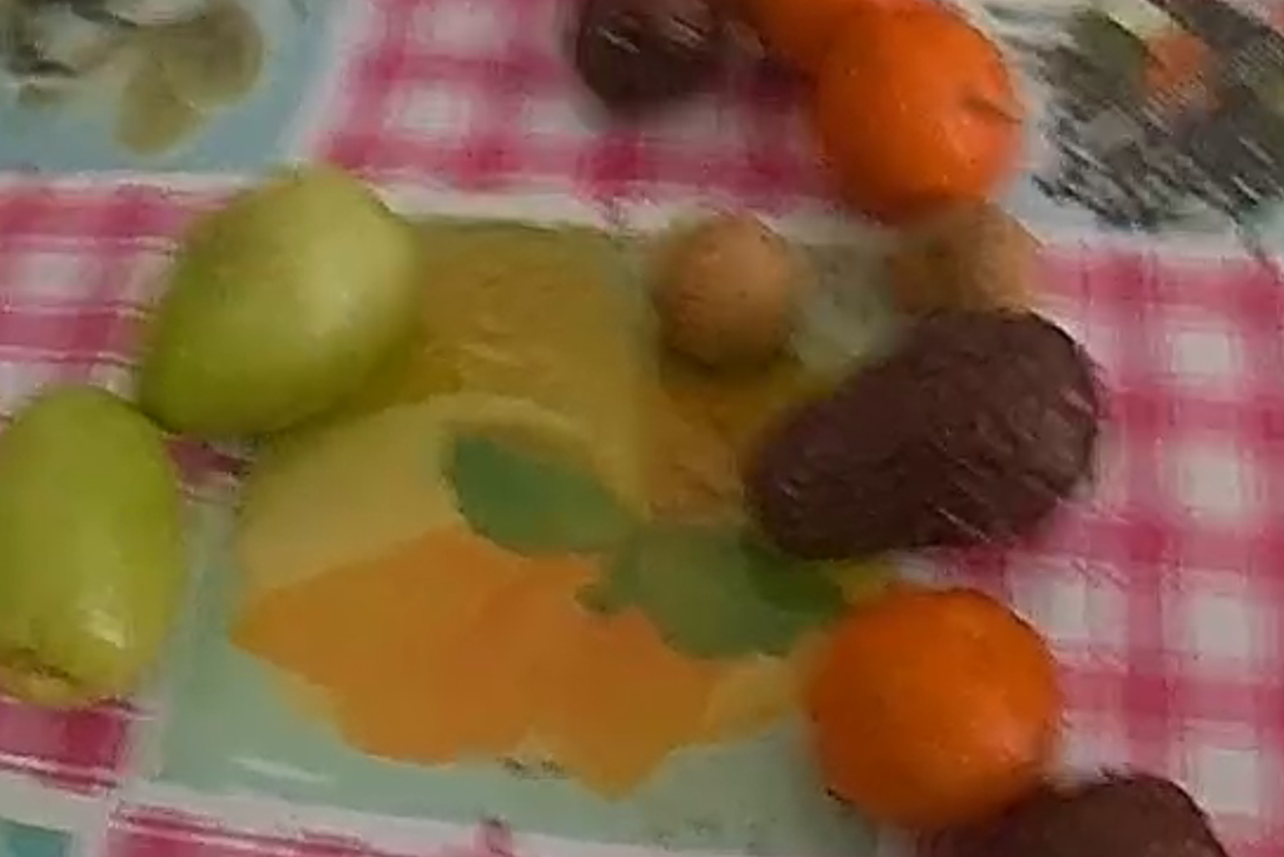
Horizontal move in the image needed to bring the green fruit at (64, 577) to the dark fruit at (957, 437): right.
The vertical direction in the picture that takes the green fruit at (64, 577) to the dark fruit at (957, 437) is up.
